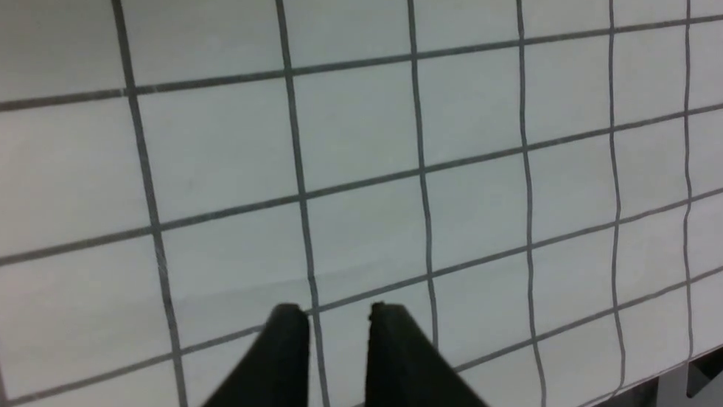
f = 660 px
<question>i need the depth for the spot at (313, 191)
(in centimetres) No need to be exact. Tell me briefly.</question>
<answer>The depth of the spot at (313, 191) is 22 centimetres.</answer>
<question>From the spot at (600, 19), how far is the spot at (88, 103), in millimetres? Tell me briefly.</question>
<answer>The estimated distance from the spot at (88, 103) to the spot at (600, 19) is 198 millimetres.</answer>
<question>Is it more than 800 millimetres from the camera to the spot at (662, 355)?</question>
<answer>No</answer>
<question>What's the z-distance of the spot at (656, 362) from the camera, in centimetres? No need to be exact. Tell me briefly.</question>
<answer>In camera coordinates, the spot at (656, 362) has a depth of 32 centimetres.</answer>
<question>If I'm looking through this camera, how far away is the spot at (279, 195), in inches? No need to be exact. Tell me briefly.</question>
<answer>Along the camera's viewing axis, the spot at (279, 195) is 8 inches out.</answer>
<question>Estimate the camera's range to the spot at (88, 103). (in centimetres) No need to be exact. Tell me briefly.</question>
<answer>Measured from the camera, the spot at (88, 103) is 18 centimetres away.</answer>
